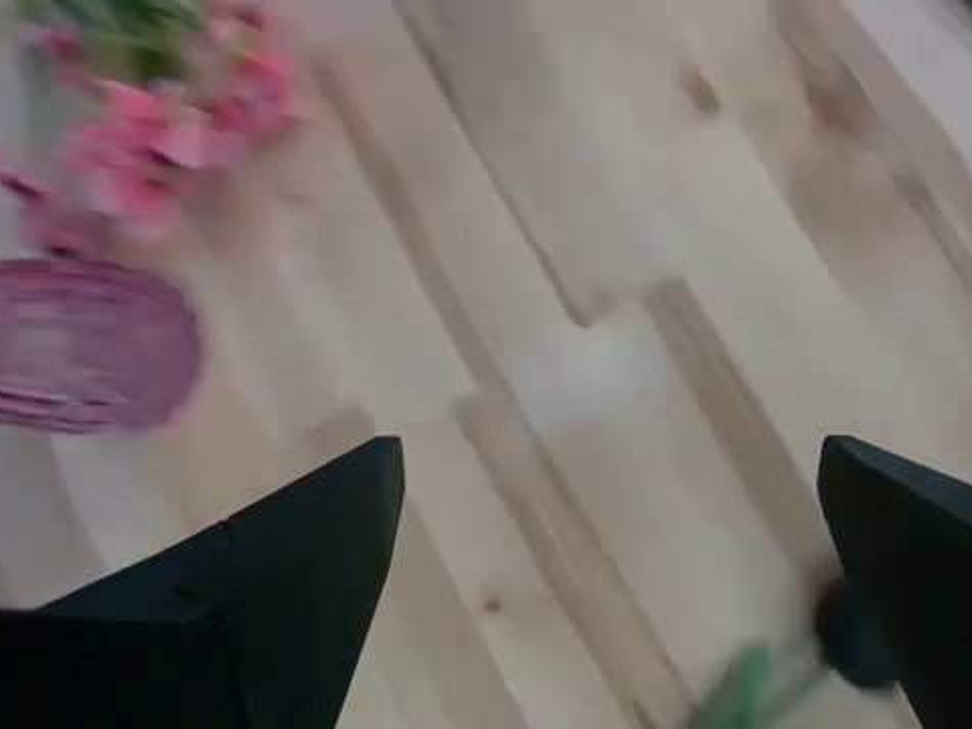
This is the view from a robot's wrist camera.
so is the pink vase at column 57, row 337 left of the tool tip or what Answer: Yes.
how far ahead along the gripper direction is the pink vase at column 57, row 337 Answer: ~0.111 m.
